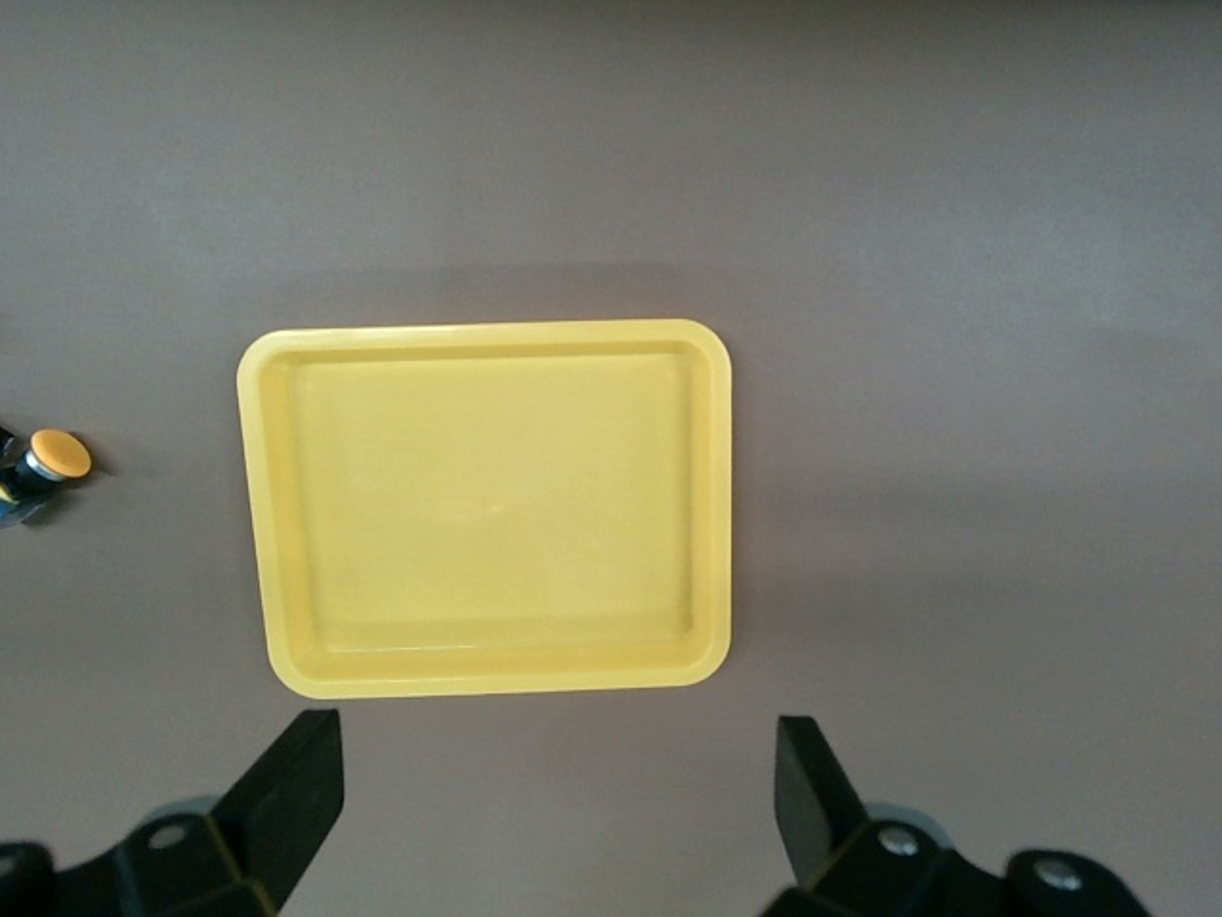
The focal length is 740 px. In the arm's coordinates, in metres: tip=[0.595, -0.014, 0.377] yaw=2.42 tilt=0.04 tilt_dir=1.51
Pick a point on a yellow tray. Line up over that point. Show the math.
Yellow tray: pixel (497, 507)
Going straight down, the gripper lands at: (584, 469)
Gap right in the image ≈ -0.065 m
Gap up in the image ≈ -0.028 m
Image right, in the arm's axes = (cos(yaw), sin(yaw)) = (cos(2.42), sin(2.42)) = (-0.751, 0.661)
Image up, in the arm's axes = (-sin(yaw), cos(yaw)) = (-0.661, -0.751)
Move = gap right × image right + gap up × image up = -0.065 × (-0.751, 0.661) + (-0.028) × (-0.661, -0.751) = (0.067, -0.022) m
New position = tip + move = (0.595, -0.014) + (0.067, -0.022) = (0.662, -0.036) m
Distance to move = √(0.067² + (-0.022)²) = 0.071 m
Lined up to begin with (within 0.02 m)? 0.071 ≥ 0.02, so no
